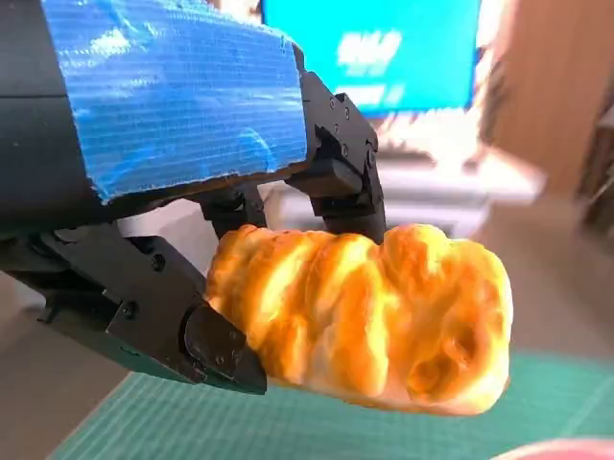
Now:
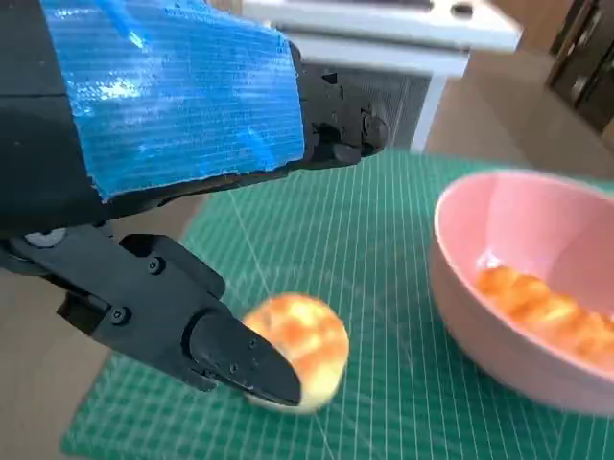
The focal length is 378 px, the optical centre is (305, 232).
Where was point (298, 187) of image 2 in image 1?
[224, 422]
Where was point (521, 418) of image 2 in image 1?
out of view
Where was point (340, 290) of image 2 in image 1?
out of view
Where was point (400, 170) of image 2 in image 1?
hidden
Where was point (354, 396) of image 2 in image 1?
out of view
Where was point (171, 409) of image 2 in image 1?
out of view
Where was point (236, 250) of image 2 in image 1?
out of view
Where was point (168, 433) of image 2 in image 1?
out of view
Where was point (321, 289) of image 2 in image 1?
out of view
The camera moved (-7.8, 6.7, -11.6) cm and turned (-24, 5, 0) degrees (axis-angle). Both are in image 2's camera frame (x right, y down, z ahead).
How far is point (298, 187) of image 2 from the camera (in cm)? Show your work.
Match in image 1: (224, 422)
Lens distortion: small
Without the rotation = (224, 422) rotated by (24, -5, 0) degrees = (199, 252)
Shift in x = 199 - 298 = -99 px
Pixels from centre = 199 - 305 = -106 px
Depth = (focal length * move right - pixels from centre * move ahead) / shift = (378 * (-7.8) - (-106) * (-11.6)) / (-99) = (-2948.4 - 1229.6) / (-99) = -4178 / (-99) = 42.2 cm
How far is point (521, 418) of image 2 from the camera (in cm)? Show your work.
Match in image 1: out of view, so can't triangulate
Estimated depth: about 24.8 cm
